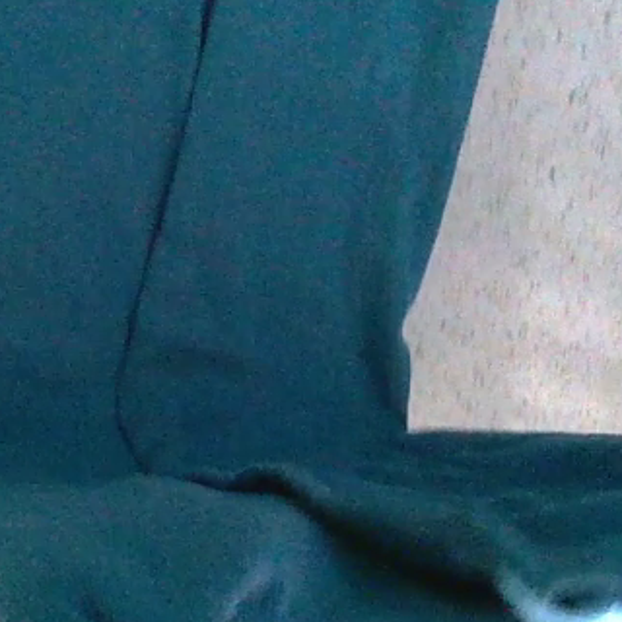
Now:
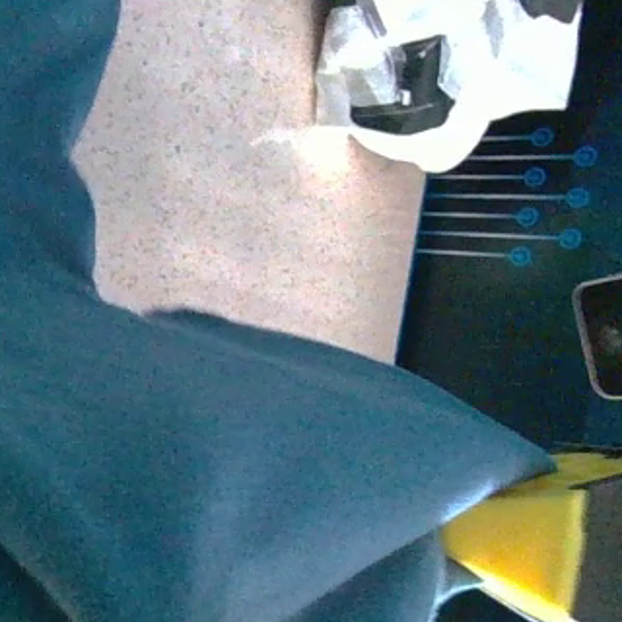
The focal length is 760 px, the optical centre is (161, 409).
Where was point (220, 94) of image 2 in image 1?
[621, 106]
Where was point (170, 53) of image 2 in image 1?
[559, 51]
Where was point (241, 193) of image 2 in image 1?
out of view
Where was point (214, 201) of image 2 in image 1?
[593, 242]
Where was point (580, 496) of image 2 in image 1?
out of view
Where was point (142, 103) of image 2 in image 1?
[513, 114]
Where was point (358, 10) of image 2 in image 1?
out of view
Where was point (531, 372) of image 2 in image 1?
out of view
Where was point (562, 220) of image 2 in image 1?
out of view
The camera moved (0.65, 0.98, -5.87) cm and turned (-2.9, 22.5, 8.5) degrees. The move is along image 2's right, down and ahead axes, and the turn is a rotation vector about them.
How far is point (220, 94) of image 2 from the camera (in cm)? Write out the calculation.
Match in image 1: (621, 106)
Lens distortion: too large to triangulate
Estimated depth ≈ 42.6 cm
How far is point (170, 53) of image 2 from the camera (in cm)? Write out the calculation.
Match in image 1: (559, 51)
Lens distortion: small
With the camera's turn undone = (559, 51) rotated by (2.9, -22.5, -8.5) degrees = (182, 12)
Shift in y = 12 − 53 = -41 px
Pixels from centre = 12 − 409 = -397 px
Depth = (focal length × move down − pixels from centre × move ahead) ÷ shift = (760 × 0.98 − (-397) × (-5.87)) ÷ (-41) = (744.8 − 2330.39) ÷ (-41) = -1585.59 ÷ (-41) = 38.7 cm
